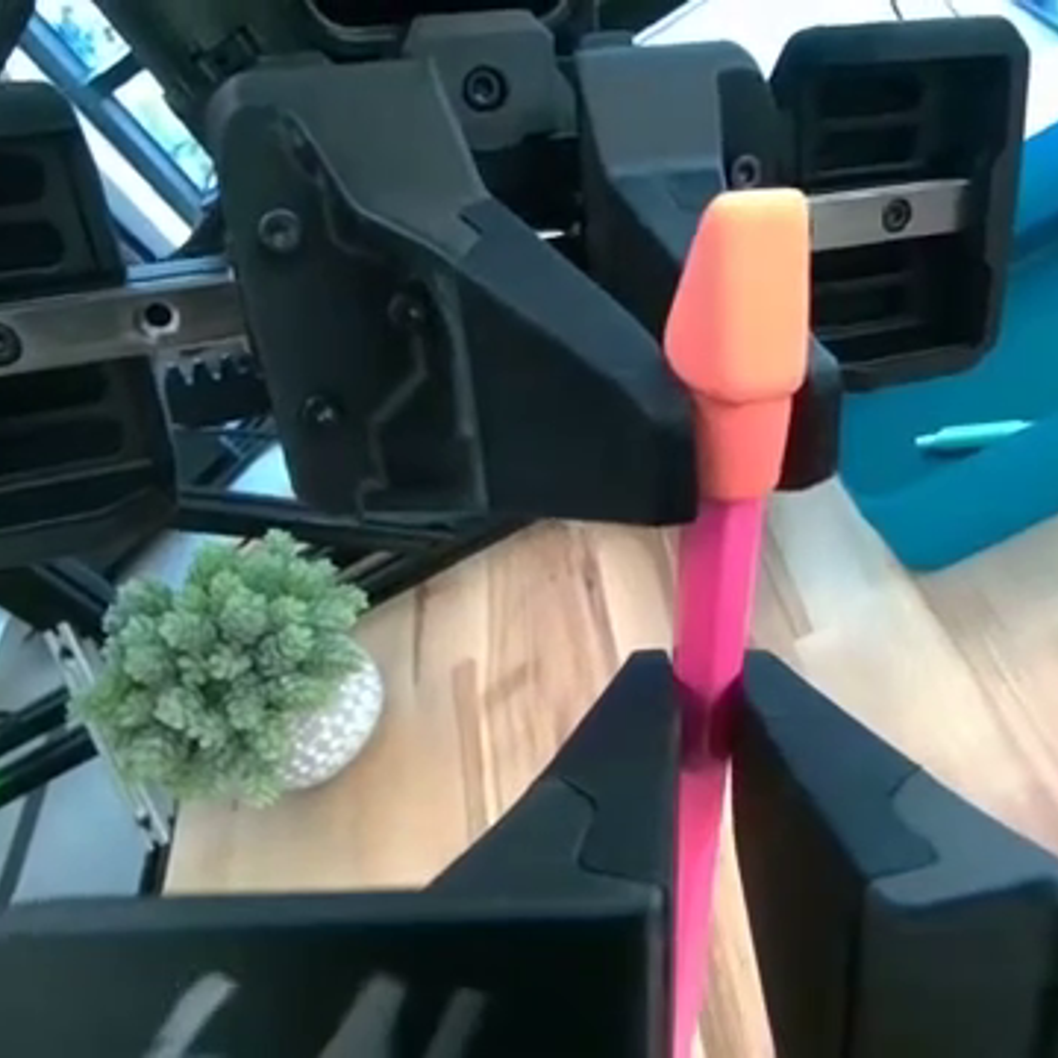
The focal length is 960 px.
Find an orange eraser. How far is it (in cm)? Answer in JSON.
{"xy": [736, 339], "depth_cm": 8.9}
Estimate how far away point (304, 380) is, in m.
0.131
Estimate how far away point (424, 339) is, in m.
0.131
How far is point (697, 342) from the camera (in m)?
0.091
